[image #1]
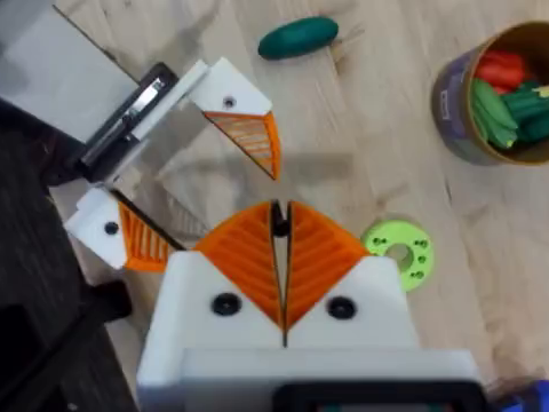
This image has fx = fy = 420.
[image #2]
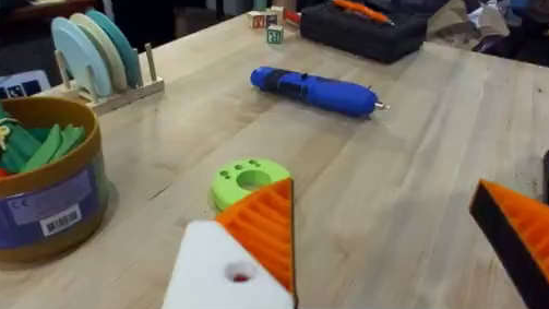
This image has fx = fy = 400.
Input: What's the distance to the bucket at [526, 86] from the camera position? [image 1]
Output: 0.443 m
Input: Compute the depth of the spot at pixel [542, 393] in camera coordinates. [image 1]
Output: 0.531 m
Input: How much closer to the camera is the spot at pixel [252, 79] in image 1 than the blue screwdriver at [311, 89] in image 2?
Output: 0.122 m
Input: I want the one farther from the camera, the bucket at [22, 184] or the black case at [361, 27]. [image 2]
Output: the black case
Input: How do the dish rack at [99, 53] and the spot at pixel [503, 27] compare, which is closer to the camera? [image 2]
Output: the dish rack at [99, 53]
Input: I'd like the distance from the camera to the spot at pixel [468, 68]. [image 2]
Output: 0.785 m
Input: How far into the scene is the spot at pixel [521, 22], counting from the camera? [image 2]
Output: 1.582 m
